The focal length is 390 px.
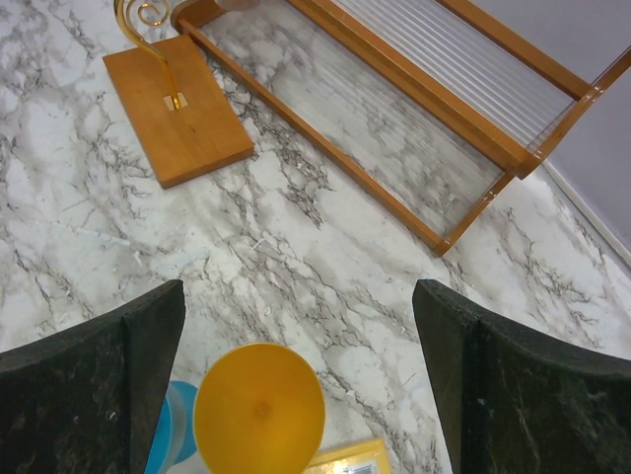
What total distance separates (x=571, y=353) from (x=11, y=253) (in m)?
0.508

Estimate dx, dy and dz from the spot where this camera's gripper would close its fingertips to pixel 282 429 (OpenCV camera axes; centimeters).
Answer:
(-2.0, 12.8, 14.8)

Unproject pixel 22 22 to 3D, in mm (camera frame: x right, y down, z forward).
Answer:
(-413, -302, 537)

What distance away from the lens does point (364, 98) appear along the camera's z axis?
560 mm

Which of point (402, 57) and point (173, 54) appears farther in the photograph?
point (173, 54)

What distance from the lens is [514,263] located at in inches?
19.15

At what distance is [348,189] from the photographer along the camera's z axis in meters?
0.498

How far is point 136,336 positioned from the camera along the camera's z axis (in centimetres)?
10.7

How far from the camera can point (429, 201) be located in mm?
505

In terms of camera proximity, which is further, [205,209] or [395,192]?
[395,192]

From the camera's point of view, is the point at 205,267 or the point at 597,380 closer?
the point at 597,380

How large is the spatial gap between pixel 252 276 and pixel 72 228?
210 millimetres

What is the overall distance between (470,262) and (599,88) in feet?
0.724

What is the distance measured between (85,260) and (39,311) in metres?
0.066

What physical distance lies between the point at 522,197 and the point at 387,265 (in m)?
0.224

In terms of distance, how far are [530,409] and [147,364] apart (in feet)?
0.325

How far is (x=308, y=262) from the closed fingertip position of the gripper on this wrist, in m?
0.303

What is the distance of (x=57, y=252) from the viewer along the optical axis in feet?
1.378

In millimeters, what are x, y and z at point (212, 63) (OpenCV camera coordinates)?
(-149, -248, 548)

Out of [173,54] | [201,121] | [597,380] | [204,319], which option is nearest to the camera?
[597,380]

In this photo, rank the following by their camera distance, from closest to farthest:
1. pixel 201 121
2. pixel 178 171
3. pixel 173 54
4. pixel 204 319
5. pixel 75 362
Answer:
1. pixel 75 362
2. pixel 204 319
3. pixel 178 171
4. pixel 201 121
5. pixel 173 54

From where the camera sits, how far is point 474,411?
0.096m

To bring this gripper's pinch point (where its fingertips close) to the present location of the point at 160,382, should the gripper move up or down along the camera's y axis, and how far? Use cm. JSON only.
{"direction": "down", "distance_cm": 2.7}

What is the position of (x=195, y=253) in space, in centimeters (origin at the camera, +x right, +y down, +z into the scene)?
(-13.8, 1.6, 43.9)

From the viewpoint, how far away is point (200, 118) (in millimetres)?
487

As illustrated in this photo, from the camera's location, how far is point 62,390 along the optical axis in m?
0.075

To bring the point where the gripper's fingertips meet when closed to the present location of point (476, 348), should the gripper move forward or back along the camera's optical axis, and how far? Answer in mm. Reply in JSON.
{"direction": "back", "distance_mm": 55}
